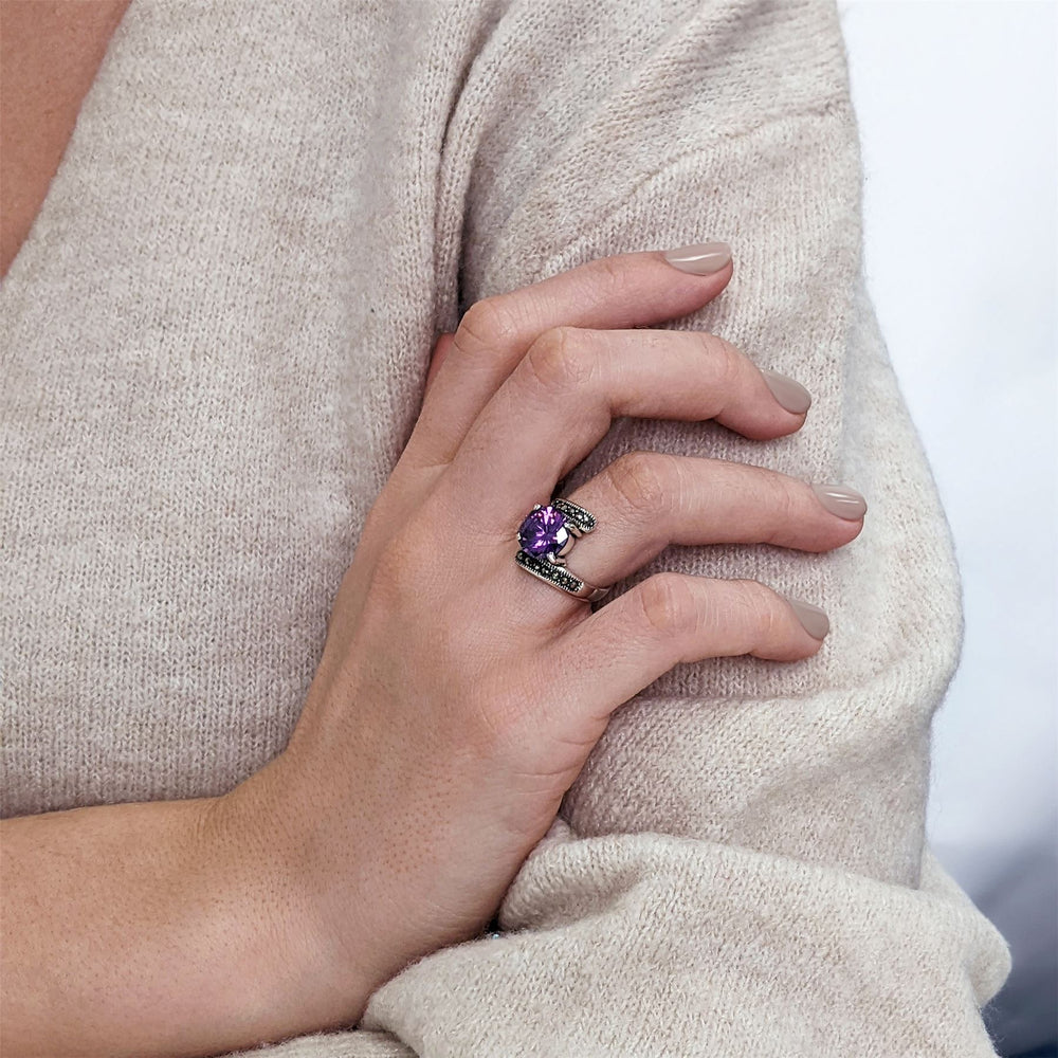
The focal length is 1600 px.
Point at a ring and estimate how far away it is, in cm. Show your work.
Location: (555, 545)
Edge pixels: (542, 504), (571, 595)
Size in the image = √((571 - 542)² + (595 - 504)²) = 96 px
Physical size ≈ 1.8 cm
Depth = focal length × physical size / size in the image = 1600 × 1.8 / 96 = 30.0 cm
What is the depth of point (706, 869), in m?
0.298
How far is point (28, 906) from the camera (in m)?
0.342
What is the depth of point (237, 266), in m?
0.363
